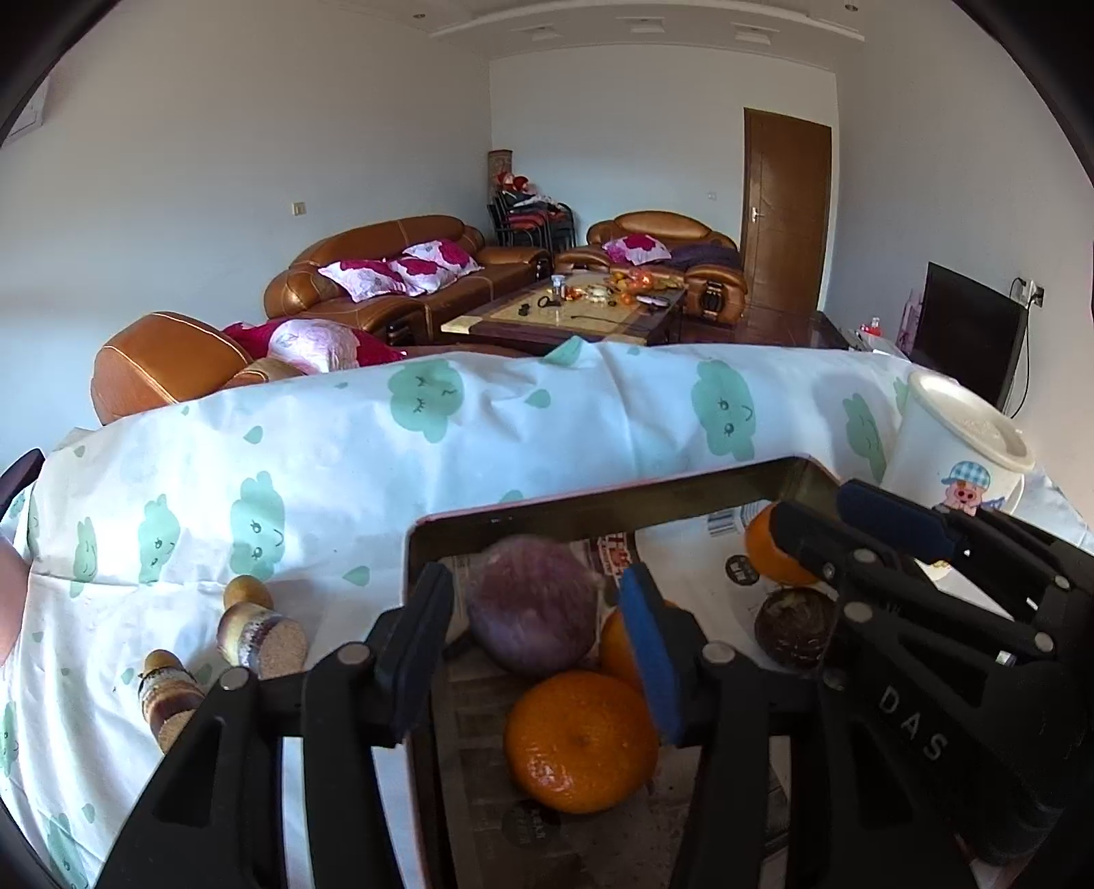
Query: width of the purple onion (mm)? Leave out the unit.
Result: 44
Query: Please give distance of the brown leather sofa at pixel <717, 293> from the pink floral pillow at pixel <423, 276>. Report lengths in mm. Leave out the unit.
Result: 2099
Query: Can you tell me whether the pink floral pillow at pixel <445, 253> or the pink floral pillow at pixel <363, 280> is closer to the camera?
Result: pink floral pillow at pixel <363, 280>
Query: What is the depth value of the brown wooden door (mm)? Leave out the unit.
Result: 2974
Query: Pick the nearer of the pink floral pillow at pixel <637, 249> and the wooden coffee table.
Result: wooden coffee table
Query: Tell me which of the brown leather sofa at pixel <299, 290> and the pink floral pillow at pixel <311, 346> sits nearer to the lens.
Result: pink floral pillow
